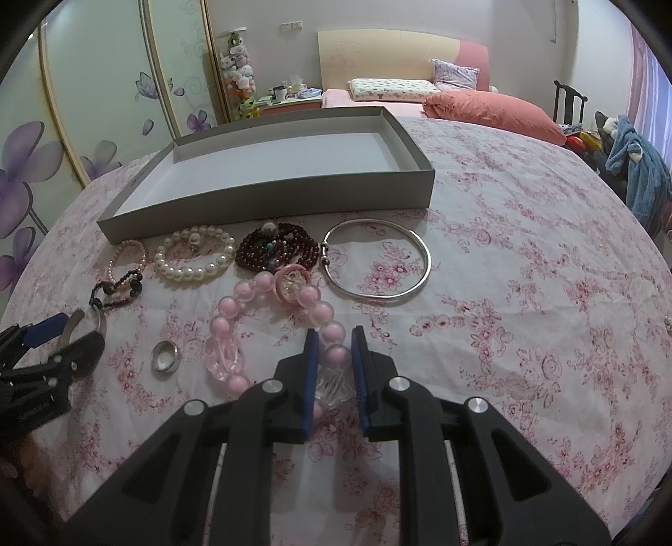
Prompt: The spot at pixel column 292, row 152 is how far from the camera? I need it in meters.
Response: About 0.280 m

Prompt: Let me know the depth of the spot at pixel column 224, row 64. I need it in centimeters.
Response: About 137.4 cm

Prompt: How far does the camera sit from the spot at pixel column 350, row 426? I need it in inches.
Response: About 4.0 in

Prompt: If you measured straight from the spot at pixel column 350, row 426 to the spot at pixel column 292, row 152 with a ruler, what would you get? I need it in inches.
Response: About 11.2 in

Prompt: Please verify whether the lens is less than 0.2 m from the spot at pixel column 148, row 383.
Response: Yes

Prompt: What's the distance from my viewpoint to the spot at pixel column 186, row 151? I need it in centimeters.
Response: About 31.7 cm

